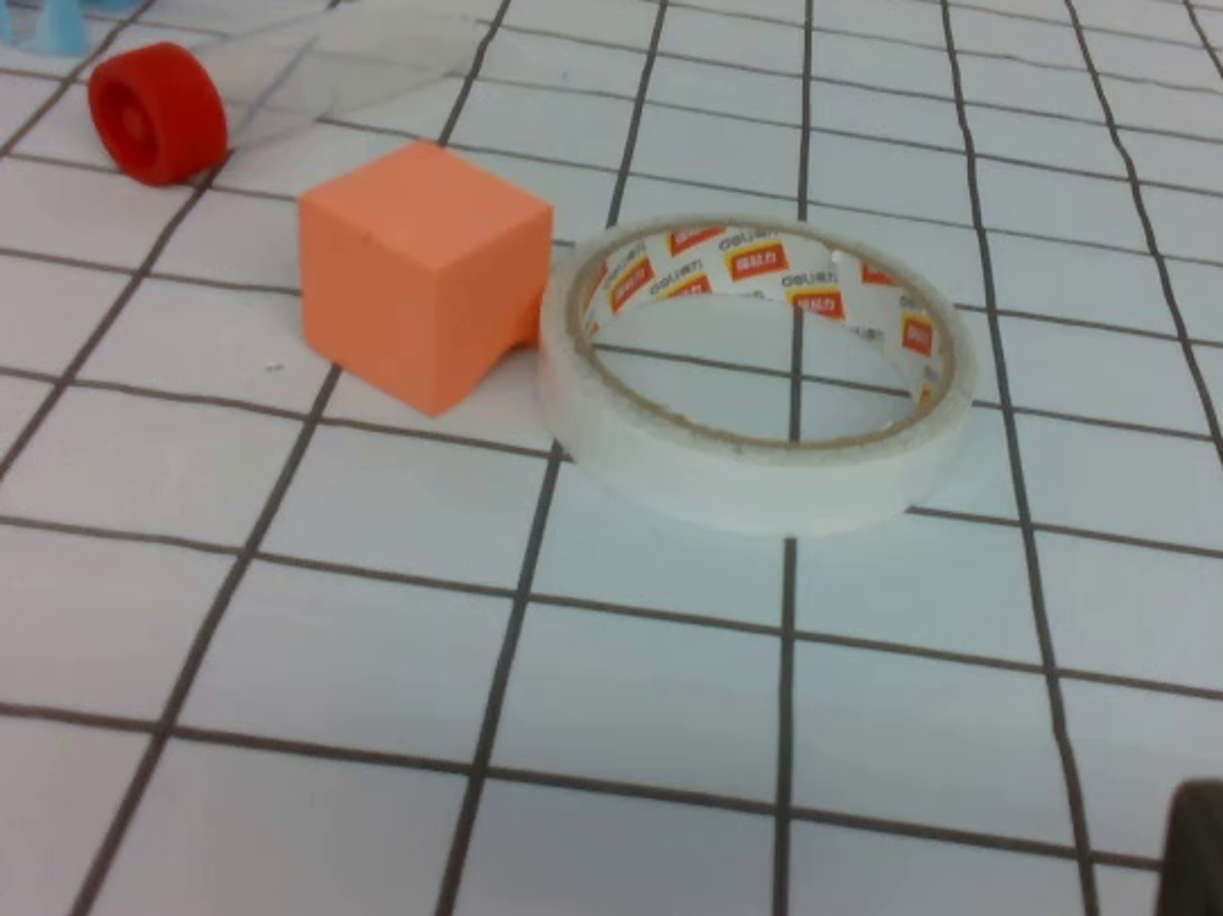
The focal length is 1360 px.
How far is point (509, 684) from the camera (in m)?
0.227
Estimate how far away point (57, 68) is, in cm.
35.6
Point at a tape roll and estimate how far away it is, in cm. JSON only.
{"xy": [758, 372], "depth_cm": 30.2}
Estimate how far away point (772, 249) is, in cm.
31.7
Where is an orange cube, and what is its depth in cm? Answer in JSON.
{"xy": [423, 270], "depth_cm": 25.4}
